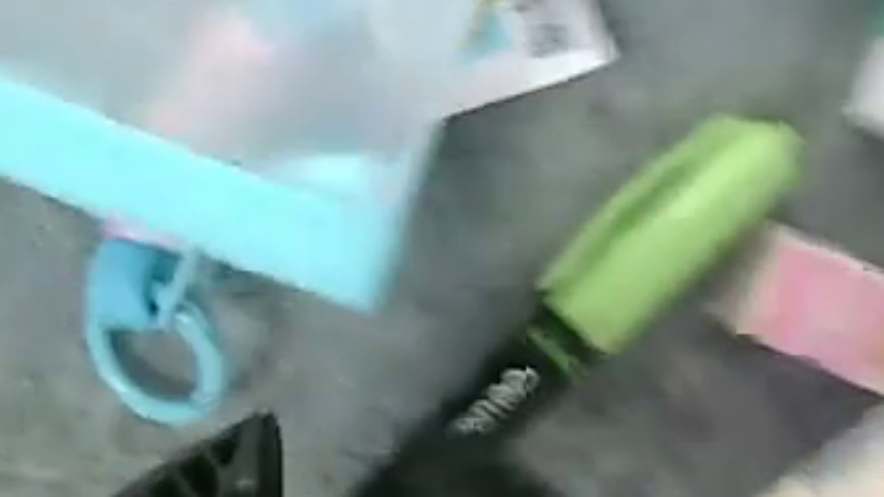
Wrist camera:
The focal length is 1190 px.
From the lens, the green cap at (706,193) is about 17.0 centimeters away.
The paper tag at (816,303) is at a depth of 16.9 centimeters.
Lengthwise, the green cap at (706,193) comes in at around 4.1 centimeters.
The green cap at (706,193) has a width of 1.7 centimeters.
